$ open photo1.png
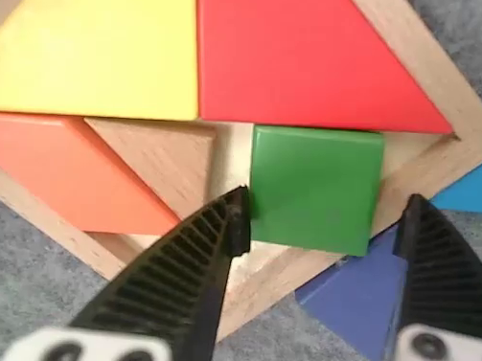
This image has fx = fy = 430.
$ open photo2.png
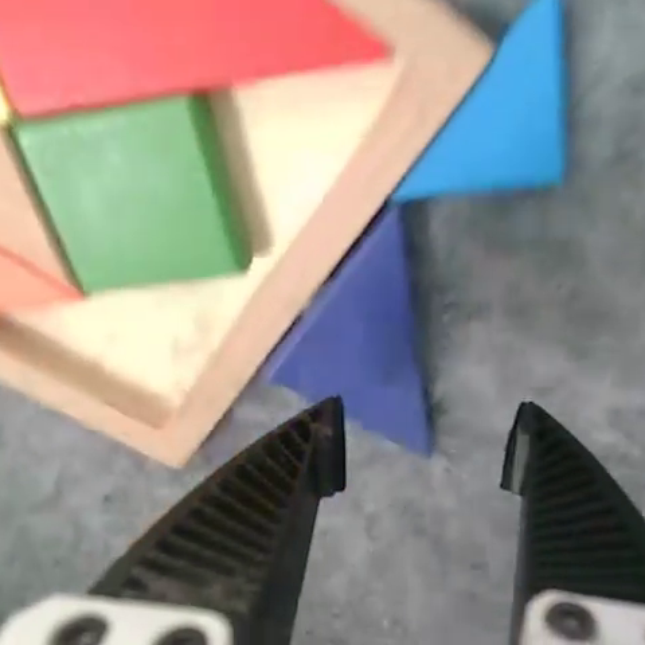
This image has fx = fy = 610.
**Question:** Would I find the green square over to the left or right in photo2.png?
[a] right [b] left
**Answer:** b

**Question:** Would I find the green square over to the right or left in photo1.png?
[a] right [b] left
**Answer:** a

